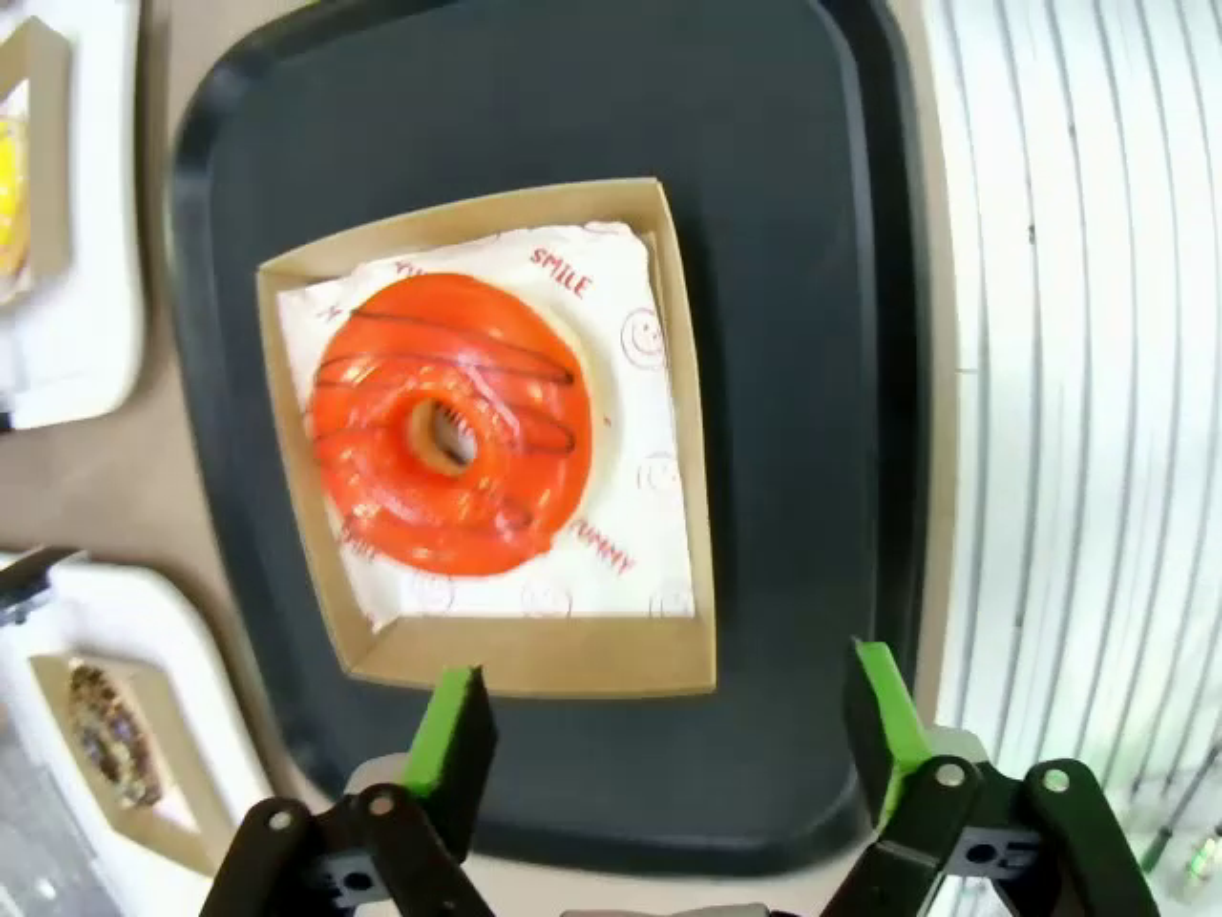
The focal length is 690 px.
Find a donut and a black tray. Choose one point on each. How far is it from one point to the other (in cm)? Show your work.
Donut: at (413, 377), depth: about 18.7 cm
Black tray: at (346, 115), depth: about 21.2 cm
Gap in the image plane: about 10.7 cm
Depth gap = 21.2 - 18.7 = 2.5 cm
Straight-line distance = sqrt(gap in the image plane^2 + depth gap^2) = sqrt(10.7^2 + 2.5^2) = 11.0 cm
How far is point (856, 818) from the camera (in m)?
0.230
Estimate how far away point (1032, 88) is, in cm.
27.9
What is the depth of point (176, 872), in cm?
38.0
